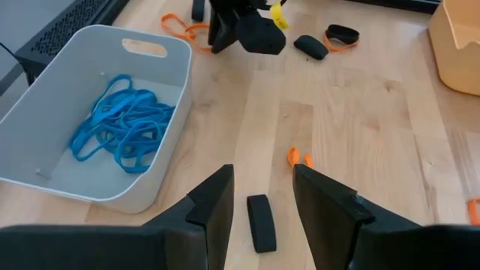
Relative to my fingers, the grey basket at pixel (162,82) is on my left.
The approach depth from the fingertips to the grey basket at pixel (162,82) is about 24.9 cm.
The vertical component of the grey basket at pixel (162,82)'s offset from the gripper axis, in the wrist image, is 1.1 cm up.
